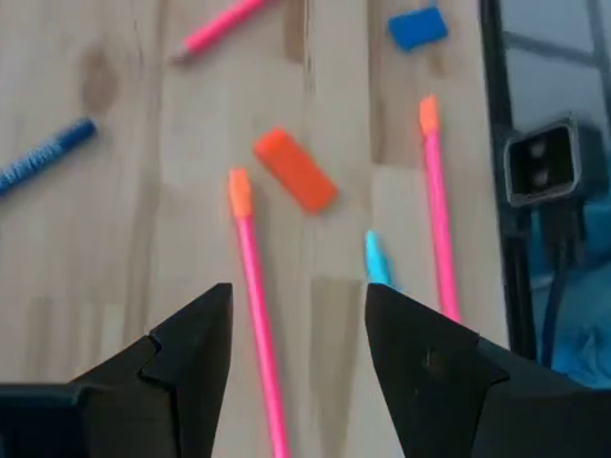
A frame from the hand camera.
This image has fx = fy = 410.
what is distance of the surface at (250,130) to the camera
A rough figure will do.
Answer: 23 cm
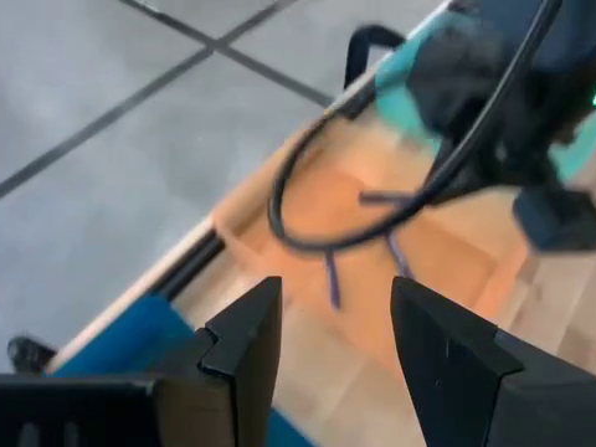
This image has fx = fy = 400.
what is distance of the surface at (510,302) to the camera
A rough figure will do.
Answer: 39 cm
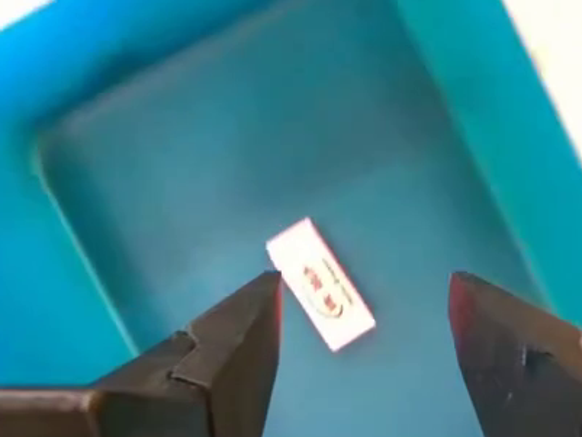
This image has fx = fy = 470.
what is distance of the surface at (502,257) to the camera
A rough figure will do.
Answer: 19 cm
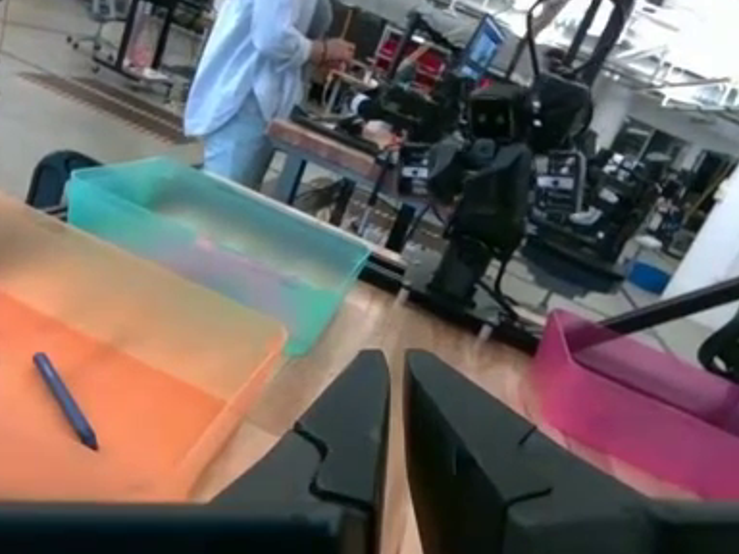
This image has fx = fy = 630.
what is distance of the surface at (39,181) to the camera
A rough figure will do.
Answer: 64 cm
